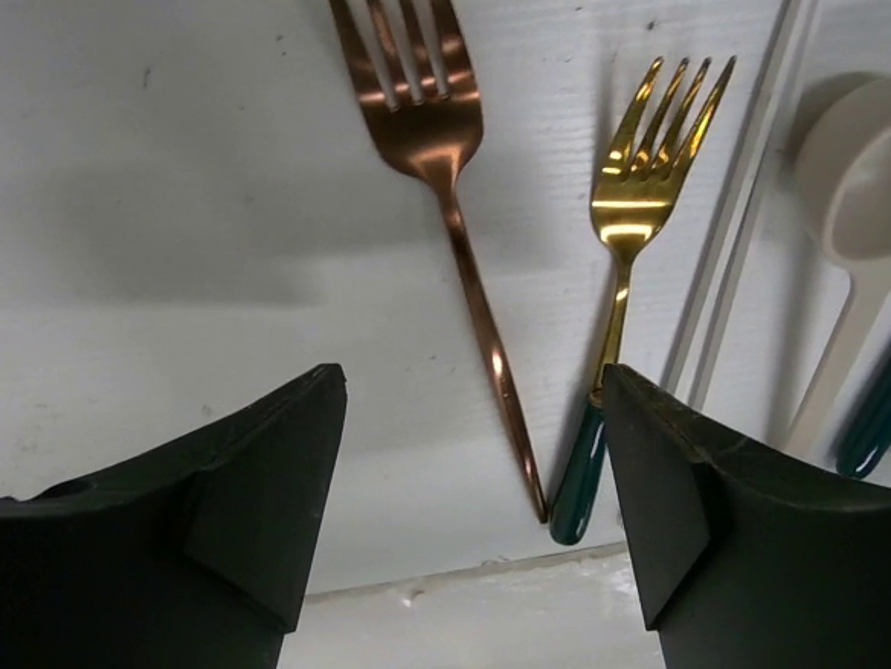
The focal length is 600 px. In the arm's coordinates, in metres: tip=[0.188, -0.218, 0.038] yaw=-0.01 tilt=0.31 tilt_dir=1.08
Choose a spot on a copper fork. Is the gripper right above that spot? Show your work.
Copper fork: at (424, 133)
Spot straight below the gripper: (458, 311)
Gap right in the image ≈ -0.007 m
Gap up in the image ≈ 0.053 m
Image right, in the arm's axes = (cos(yaw), sin(yaw)) = (cos(-0.01), sin(-0.01)) = (1.000, -0.010)
Image up, in the arm's axes = (-sin(yaw), cos(yaw)) = (0.010, 1.000)
Move = gap right × image right + gap up × image up = -0.007 × (1.000, -0.010) + 0.053 × (0.010, 1.000) = (-0.006, 0.053) m
Target = tip + move = (0.188, -0.218) + (-0.006, 0.053) = (0.182, -0.165) m
Length of the move = √((-0.006)² + 0.053²) = 0.053 m
Lined up (within 0.02 m)? 0.053 ≥ 0.02, so no
